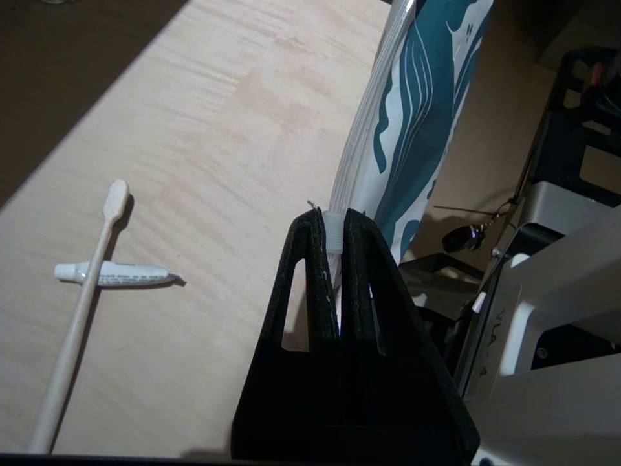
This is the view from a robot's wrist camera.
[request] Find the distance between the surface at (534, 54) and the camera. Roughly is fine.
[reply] 1399 mm
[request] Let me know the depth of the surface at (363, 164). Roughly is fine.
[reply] 126 mm
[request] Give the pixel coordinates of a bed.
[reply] This image doesn't seem to have a bed in it.
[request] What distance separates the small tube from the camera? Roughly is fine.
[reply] 235 mm
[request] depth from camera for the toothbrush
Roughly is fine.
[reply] 224 mm
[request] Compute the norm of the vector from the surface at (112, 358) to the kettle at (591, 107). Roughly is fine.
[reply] I'd need a view that shows the kettle, and this one doesn't.
